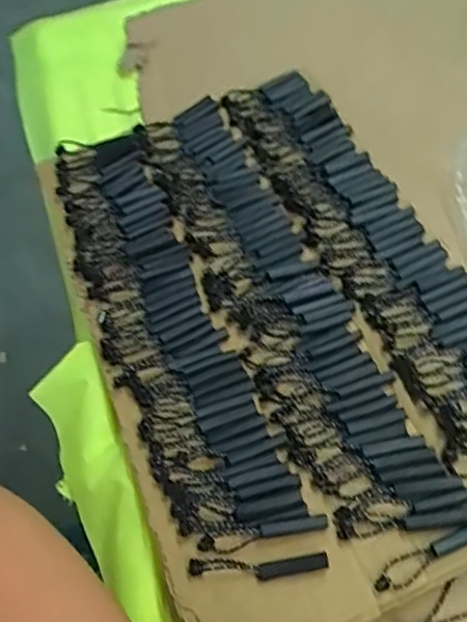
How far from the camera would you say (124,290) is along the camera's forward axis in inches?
17.32

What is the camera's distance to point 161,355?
15.69 inches

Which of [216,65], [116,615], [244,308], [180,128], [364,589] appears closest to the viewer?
[116,615]

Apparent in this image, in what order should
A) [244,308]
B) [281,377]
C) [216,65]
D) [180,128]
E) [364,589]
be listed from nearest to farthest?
1. [364,589]
2. [281,377]
3. [244,308]
4. [180,128]
5. [216,65]

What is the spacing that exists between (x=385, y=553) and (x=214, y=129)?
37.2 cm

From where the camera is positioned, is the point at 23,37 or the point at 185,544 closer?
the point at 185,544

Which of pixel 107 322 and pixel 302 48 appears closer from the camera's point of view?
pixel 107 322

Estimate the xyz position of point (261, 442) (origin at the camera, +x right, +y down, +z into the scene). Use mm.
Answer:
(17, 80, 349)

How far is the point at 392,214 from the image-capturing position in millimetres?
438

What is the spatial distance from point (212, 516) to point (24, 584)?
102mm

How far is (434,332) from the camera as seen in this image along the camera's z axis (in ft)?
1.218

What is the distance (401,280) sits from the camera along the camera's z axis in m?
0.401

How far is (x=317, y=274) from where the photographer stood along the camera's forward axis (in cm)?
41.9

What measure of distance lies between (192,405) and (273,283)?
0.107m

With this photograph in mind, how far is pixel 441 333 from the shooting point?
1.211ft

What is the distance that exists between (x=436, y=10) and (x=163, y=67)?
30.2 centimetres

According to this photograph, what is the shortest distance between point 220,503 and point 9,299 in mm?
1791

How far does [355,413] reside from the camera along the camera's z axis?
34.7 cm

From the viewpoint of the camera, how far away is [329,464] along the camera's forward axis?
33.3 centimetres

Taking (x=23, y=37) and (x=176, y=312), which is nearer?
(x=176, y=312)

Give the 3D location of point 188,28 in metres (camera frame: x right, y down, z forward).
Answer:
(-0.040, -0.266, 0.633)

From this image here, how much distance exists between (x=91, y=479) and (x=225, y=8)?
49.7 centimetres

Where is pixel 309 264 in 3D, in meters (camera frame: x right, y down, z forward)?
(0.055, -0.030, 0.427)
